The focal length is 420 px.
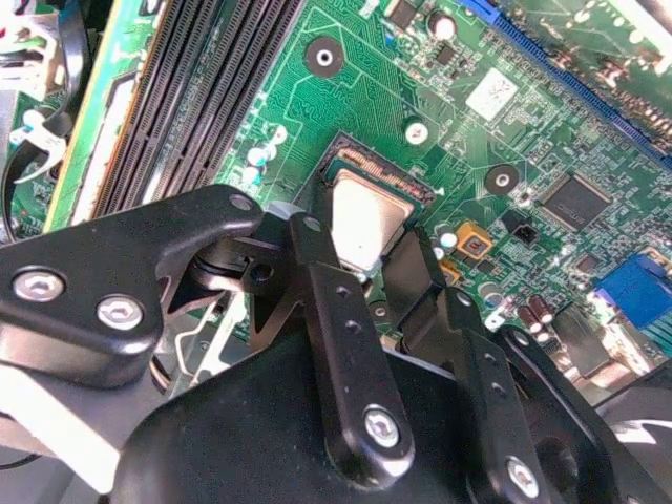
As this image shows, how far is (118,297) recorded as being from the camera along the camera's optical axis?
66mm

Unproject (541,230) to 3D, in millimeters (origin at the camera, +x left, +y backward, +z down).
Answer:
(-80, -159, -8)

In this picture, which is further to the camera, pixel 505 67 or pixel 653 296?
pixel 653 296

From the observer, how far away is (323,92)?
0.134m

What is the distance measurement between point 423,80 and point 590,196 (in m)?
0.076

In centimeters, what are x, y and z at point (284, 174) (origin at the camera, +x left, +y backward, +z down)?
(1.8, -15.0, -2.7)

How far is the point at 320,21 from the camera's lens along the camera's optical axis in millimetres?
122

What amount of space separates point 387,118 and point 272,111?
3.8 cm

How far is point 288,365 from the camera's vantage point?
73 millimetres

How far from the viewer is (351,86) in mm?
133

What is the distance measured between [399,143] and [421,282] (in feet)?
0.160

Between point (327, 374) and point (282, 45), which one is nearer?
point (327, 374)

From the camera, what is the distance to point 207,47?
0.126 m

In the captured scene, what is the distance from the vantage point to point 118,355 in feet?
0.198

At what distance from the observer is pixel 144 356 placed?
0.064m

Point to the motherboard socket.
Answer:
[368, 163]

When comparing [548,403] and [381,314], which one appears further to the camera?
[381,314]

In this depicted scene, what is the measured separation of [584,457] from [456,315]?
4.3 centimetres
